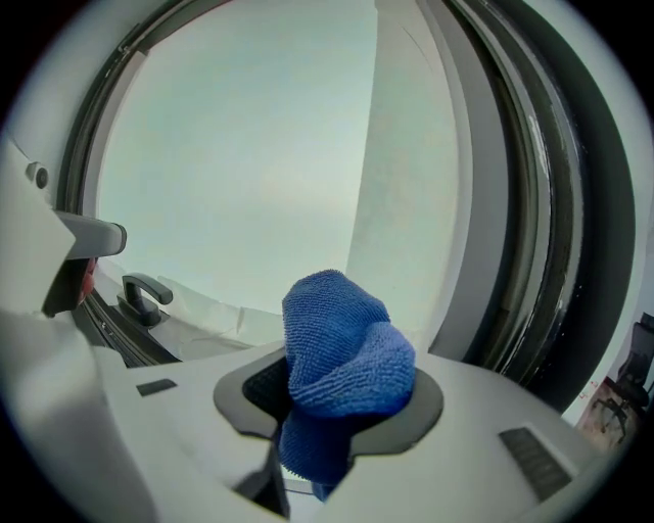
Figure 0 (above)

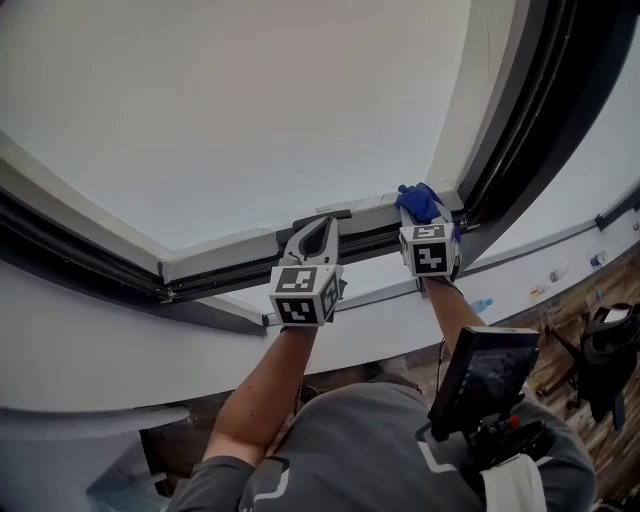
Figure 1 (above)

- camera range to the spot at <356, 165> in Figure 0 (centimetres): 12.1
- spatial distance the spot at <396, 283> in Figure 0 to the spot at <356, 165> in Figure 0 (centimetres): 11.0
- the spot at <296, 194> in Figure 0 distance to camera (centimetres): 12.9
